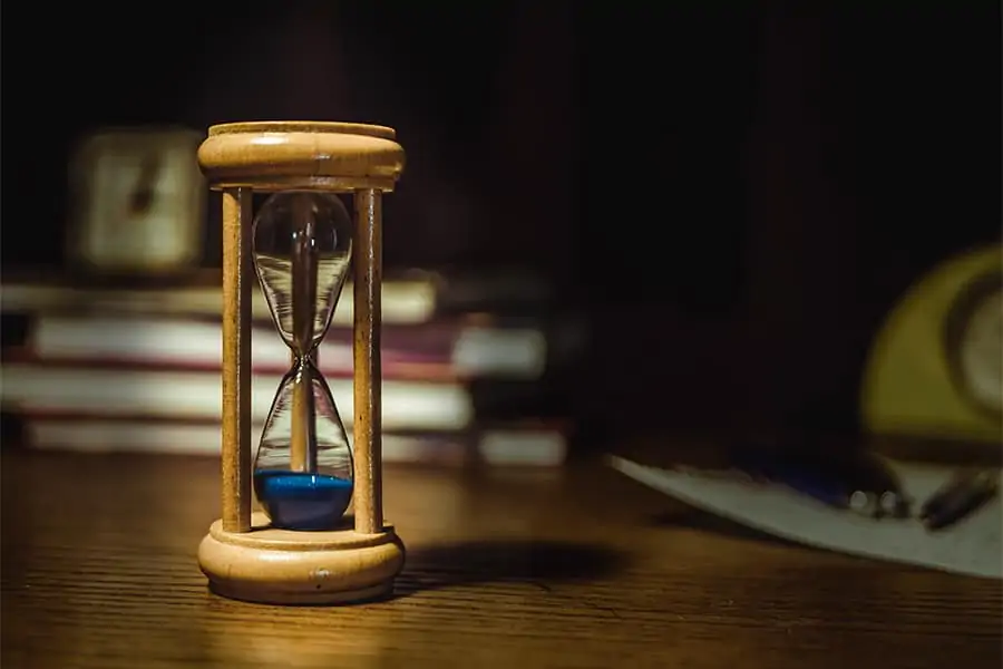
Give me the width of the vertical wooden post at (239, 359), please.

Approx. 0.5 cm

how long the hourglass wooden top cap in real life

Approx. 4.5 cm

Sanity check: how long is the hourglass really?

Approx. 10.9 cm

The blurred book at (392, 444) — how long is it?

Approx. 18.6 cm

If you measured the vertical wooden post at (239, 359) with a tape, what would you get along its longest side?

Approx. 7.8 cm

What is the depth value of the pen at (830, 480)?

Approx. 59.9 cm

